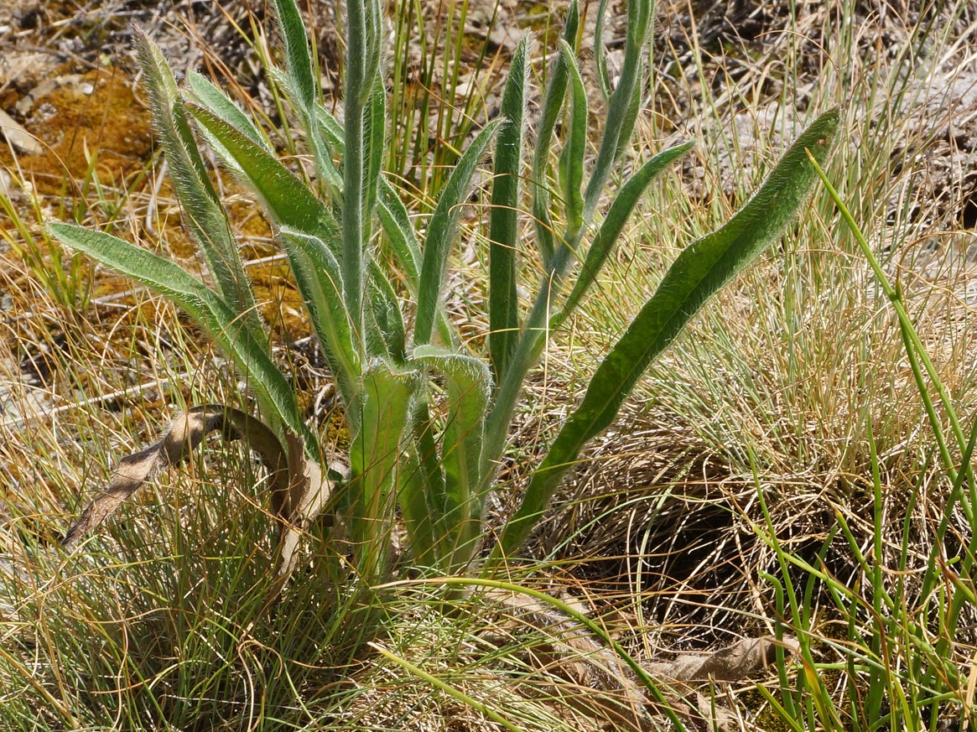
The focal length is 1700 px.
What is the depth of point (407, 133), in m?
0.658
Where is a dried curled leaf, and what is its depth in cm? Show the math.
Position in the image: (179, 444)
Edge pixels: (114, 475), (321, 470)
Apparent size = √((321 − 114)² + (475 − 470)²) = 207 px
Physical size ≈ 6.0 cm
Distance = focal length × physical size / apparent size = 1700 × 6.0 / 207 = 49.3 cm
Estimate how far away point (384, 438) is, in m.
0.478
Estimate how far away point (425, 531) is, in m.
0.513
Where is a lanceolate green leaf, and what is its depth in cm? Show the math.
Position in the image: (678, 313)
Edge pixels: (504, 547), (838, 113)
Apparent size = √((838 − 504)² + (547 − 113)²) = 548 px
Physical size ≈ 15.5 cm
Distance = focal length × physical size / apparent size = 1700 × 15.5 / 548 = 48.1 cm
